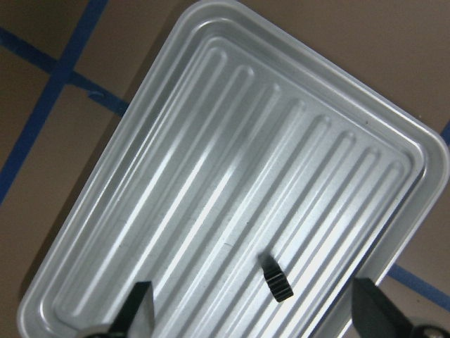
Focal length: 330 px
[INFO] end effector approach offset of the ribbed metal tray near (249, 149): 6.1 cm
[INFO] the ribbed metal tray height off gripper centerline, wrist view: Up by 6.4 cm
